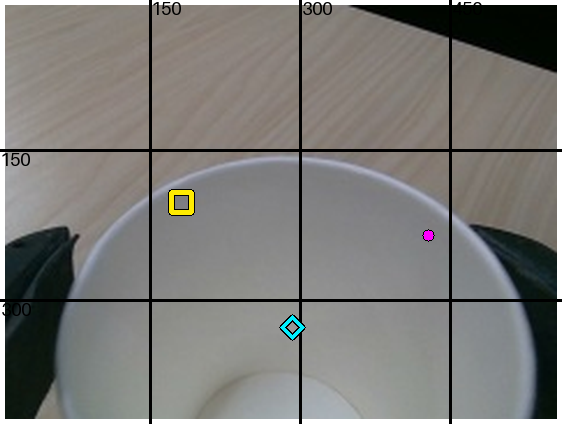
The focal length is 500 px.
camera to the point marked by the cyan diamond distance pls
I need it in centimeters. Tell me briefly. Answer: Roughly 11.7 centimetres from the viewpoint.
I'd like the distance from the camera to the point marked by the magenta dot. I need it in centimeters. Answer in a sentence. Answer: The camera is 8.7 centimetres from the point marked by the magenta dot.
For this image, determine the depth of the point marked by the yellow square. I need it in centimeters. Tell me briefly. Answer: Estimated at 8.8 centimetres.
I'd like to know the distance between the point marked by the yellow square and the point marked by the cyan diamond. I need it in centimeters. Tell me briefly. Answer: Around 4.6 centimetres, point to point.
